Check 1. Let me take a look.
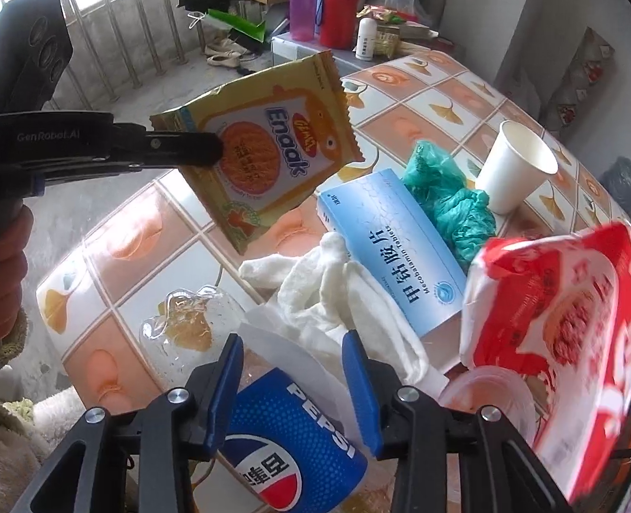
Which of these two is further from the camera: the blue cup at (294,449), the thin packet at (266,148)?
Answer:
thin packet
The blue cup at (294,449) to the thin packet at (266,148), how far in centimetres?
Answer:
16.1
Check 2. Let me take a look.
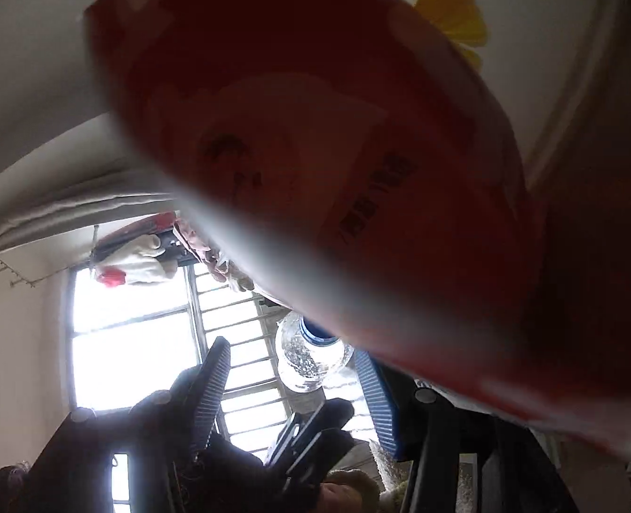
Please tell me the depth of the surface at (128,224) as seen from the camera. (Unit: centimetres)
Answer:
166.9
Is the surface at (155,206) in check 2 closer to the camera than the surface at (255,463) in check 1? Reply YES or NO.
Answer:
NO
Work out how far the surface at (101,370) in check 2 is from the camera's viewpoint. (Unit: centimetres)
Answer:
175.1
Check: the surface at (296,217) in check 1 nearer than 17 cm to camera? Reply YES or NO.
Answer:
NO
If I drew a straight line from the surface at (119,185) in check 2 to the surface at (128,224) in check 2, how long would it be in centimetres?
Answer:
66.9
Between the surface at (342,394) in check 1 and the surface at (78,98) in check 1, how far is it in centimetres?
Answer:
175.6
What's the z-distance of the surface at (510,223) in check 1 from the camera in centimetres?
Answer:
26.6
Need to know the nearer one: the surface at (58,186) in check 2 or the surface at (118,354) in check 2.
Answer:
surface at (58,186) in check 2
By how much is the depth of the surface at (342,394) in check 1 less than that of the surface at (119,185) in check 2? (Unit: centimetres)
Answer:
97.3
